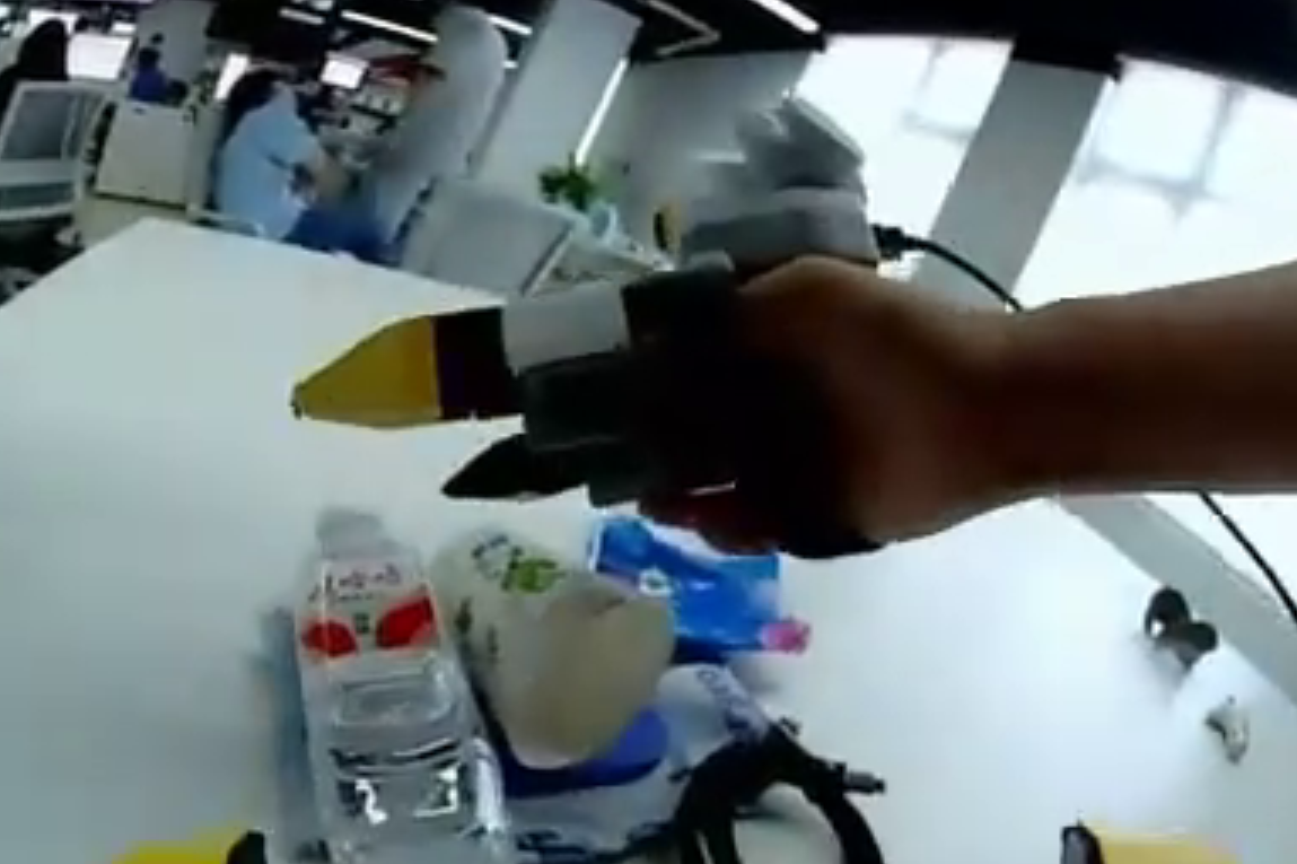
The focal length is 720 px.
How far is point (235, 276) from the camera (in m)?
0.665
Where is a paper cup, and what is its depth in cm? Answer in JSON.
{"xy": [560, 648], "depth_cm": 22.7}
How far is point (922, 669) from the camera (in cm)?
49.4
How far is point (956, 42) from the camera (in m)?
3.025
